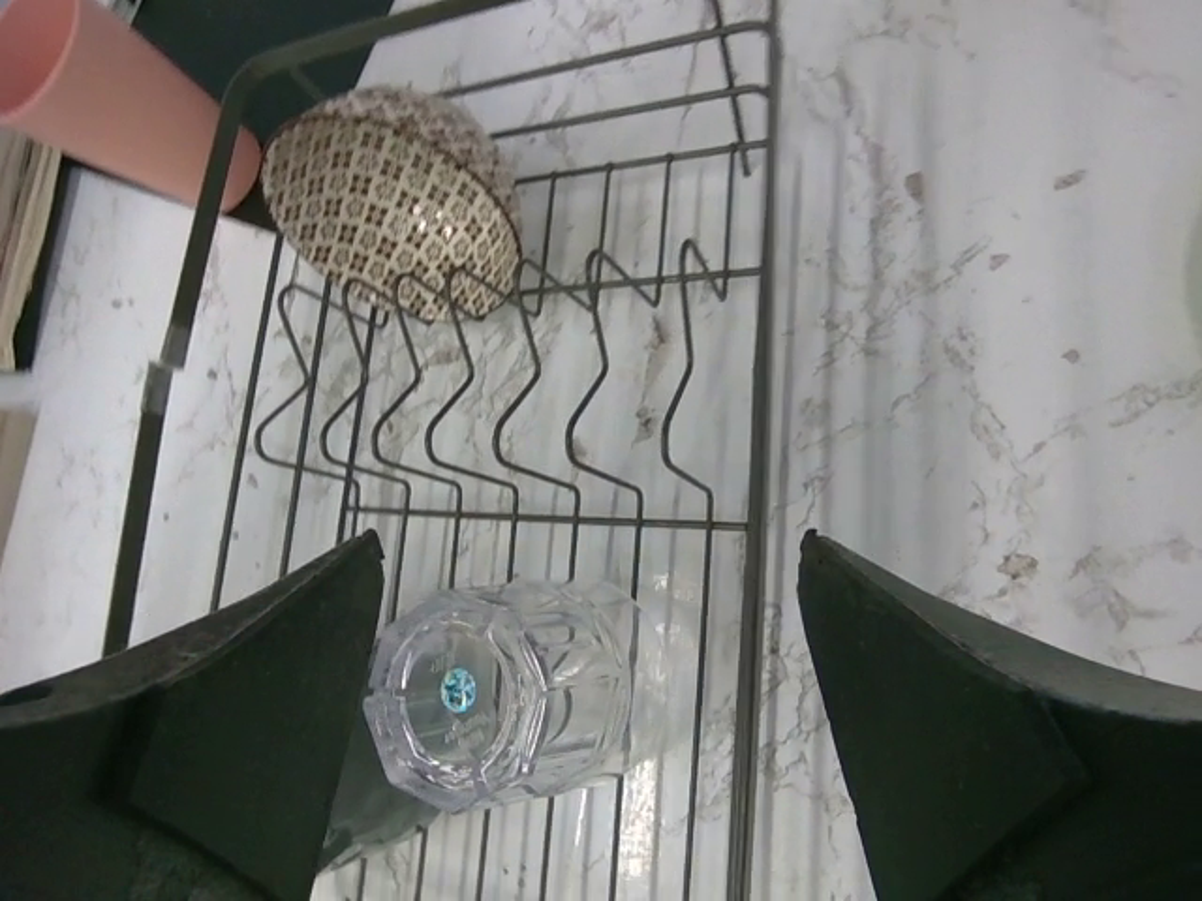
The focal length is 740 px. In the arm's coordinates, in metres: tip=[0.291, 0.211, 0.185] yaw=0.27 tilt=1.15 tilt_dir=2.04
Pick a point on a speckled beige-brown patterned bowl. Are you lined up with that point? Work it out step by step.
Speckled beige-brown patterned bowl: pixel (389, 188)
Where the gripper would land if lowered vertically: (761, 594)
Offset right in the image ≈ -0.119 m
Offset up in the image ≈ 0.161 m
Image right, in the arm's axes = (cos(yaw), sin(yaw)) = (cos(0.27), sin(0.27)) = (0.964, 0.267)
Image up, in the arm's axes = (-sin(yaw), cos(yaw)) = (-0.267, 0.964)
Move = offset right * image right + offset up * image up = -0.119 * (0.964, 0.267) + 0.161 * (-0.267, 0.964) = (-0.158, 0.123) m
New position = tip + move = (0.291, 0.211) + (-0.158, 0.123) = (0.133, 0.334) m
Distance to move = sqrt((-0.158)^2 + 0.123^2) = 0.200 m
Lined up (within 0.02 m)? 0.200 >= 0.02, so no
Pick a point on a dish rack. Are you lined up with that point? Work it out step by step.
Dish rack: pixel (577, 432)
Where the gripper would land if lowered vertically: (761, 594)
Offset right in the image ≈ -0.083 m
Offset up in the image ≈ 0.079 m
Image right, in the arm's axes = (cos(yaw), sin(yaw)) = (cos(0.27), sin(0.27)) = (0.964, 0.267)
Image up, in the arm's axes = (-sin(yaw), cos(yaw)) = (-0.267, 0.964)
Move = offset right * image right + offset up * image up = -0.083 * (0.964, 0.267) + 0.079 * (-0.267, 0.964) = (-0.101, 0.054) m
New position = tip + move = (0.291, 0.211) + (-0.101, 0.054) = (0.190, 0.265) m
Distance to move = sqrt((-0.101)^2 + 0.054^2) = 0.115 m
Lined up (within 0.02 m)? 0.115 >= 0.02, so no
